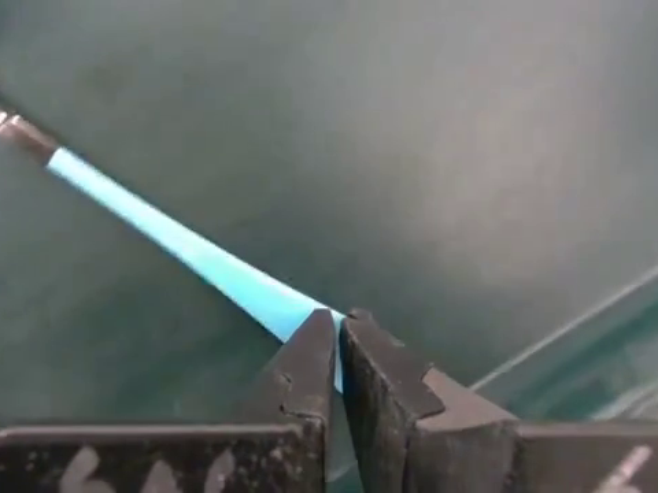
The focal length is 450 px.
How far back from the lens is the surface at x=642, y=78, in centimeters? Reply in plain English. From the viewpoint of this photo, the surface at x=642, y=78 is 12.8 cm away.
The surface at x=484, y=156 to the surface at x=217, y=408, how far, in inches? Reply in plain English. The surface at x=484, y=156 and the surface at x=217, y=408 are 3.9 in apart.
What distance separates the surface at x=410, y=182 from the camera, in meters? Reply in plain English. The surface at x=410, y=182 is at a depth of 0.121 m.
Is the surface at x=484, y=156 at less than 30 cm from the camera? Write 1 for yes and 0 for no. 1
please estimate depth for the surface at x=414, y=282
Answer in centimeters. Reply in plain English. The surface at x=414, y=282 lies at roughly 12.5 cm from the camera.
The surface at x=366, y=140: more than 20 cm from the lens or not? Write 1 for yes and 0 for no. 0
